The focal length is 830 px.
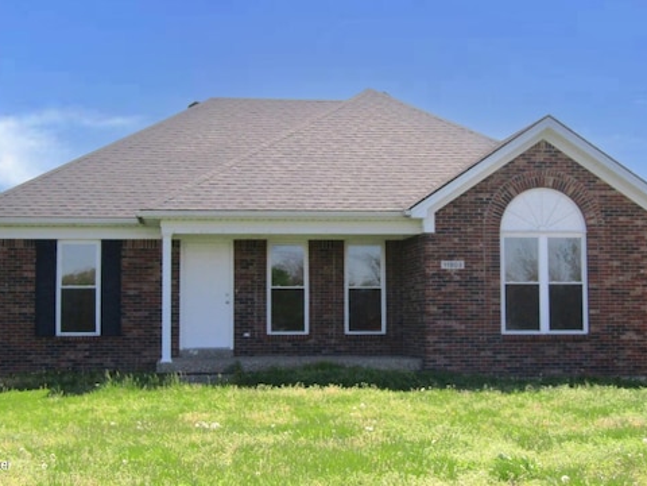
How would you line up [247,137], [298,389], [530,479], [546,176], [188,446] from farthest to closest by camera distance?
[247,137]
[546,176]
[298,389]
[188,446]
[530,479]

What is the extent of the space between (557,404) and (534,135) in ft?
17.7

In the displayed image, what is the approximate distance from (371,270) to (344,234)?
150 centimetres

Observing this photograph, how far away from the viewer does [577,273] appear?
15367 mm

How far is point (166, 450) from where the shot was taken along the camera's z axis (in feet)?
27.2

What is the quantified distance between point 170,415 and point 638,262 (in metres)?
9.23

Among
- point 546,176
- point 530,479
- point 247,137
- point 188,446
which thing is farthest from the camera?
point 247,137

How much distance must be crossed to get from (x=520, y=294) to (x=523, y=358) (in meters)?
1.15

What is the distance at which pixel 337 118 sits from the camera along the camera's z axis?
19316 millimetres

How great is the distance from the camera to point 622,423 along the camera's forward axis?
32.9ft

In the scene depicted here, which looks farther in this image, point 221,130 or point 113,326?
point 221,130

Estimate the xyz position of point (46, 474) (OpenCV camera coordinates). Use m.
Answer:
(-2.41, 2.01, 7.21)

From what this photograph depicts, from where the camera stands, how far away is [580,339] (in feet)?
49.9

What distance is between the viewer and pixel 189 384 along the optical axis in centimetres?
1382

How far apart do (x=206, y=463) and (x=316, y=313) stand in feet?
29.5

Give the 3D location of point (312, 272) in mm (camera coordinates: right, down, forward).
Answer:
(-230, 582, 16671)

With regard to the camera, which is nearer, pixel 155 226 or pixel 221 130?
pixel 155 226

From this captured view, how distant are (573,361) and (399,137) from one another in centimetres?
638

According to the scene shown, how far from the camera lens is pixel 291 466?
7.53 meters

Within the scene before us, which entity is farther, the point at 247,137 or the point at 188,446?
the point at 247,137

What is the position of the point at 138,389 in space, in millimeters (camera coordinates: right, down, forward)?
(-2902, 2290, 12969)

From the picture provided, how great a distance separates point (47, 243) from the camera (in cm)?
1600

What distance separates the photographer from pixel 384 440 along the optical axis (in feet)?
28.7
